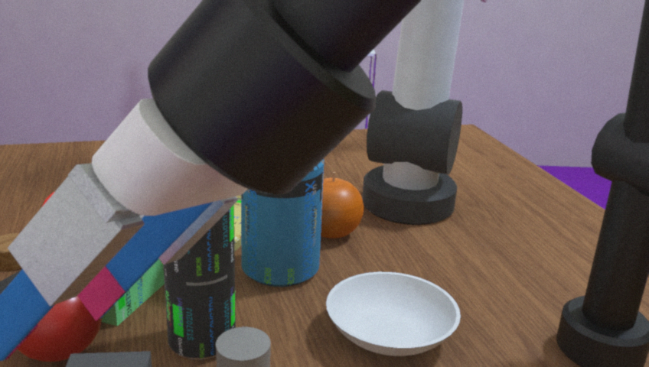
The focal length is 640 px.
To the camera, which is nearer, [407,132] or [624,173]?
[624,173]

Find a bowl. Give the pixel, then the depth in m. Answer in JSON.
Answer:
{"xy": [392, 313], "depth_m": 0.556}

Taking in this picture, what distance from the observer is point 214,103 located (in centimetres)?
20.6

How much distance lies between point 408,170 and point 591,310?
0.900 ft

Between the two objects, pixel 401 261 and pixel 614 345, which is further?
pixel 401 261

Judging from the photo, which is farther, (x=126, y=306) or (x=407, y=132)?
(x=407, y=132)

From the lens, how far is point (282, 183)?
0.23m

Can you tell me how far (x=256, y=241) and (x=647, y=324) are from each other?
1.074ft

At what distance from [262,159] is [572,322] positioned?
38.0cm

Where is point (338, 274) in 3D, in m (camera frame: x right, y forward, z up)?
(0.014, 0.619, -0.088)

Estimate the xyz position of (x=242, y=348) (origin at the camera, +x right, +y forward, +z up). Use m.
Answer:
(-0.059, 0.460, -0.119)

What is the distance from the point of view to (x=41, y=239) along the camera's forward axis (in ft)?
0.75

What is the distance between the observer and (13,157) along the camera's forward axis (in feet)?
2.83

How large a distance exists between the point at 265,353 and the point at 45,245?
0.26m

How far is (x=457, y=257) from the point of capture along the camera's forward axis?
66.1 cm

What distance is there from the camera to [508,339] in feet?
1.76

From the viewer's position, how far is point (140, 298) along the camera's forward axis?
21.81 inches

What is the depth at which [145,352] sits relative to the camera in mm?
420
